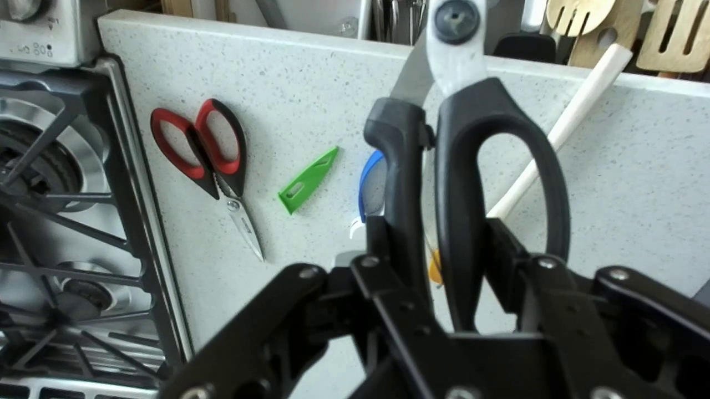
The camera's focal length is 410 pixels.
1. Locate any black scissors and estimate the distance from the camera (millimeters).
x=461, y=205, 152 mm
